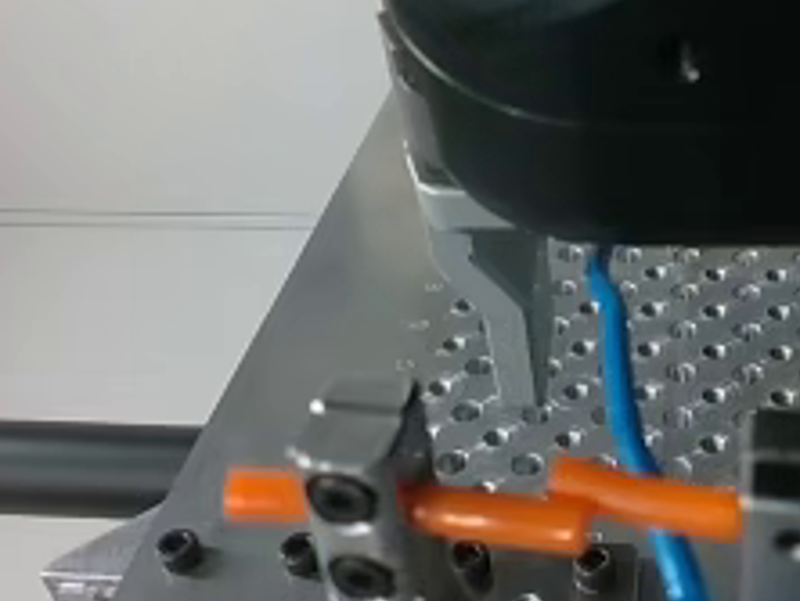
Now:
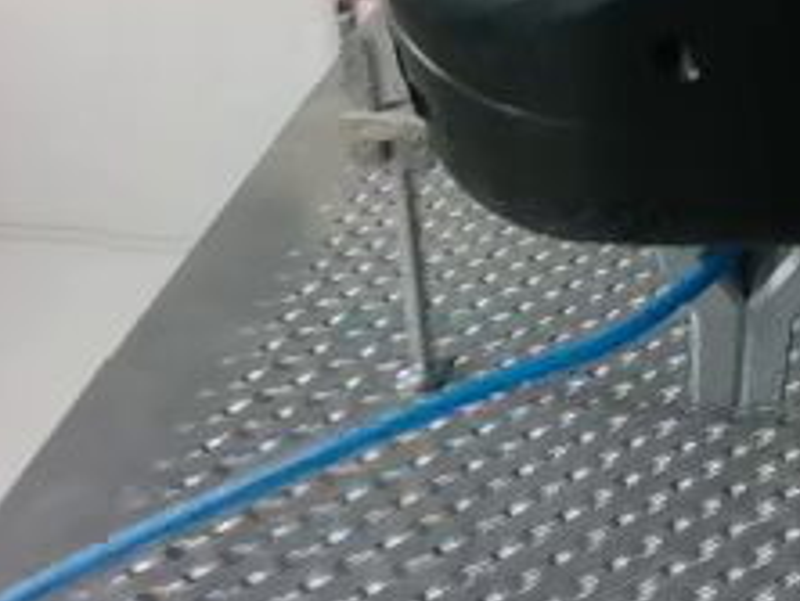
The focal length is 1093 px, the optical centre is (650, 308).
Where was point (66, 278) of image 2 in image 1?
[118, 260]
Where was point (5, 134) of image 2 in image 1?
[47, 112]
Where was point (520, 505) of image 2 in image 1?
out of view
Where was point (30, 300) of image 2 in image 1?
[83, 283]
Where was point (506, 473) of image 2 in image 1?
out of view
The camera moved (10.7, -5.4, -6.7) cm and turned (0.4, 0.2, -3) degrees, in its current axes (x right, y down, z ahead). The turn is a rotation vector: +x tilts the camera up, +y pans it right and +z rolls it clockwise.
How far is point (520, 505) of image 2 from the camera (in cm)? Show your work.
Same point in image 1: out of view, so can't triangulate
Depth ≈ 40.2 cm
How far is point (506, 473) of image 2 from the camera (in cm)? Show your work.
Same point in image 1: out of view, so can't triangulate
Depth ≈ 41.3 cm
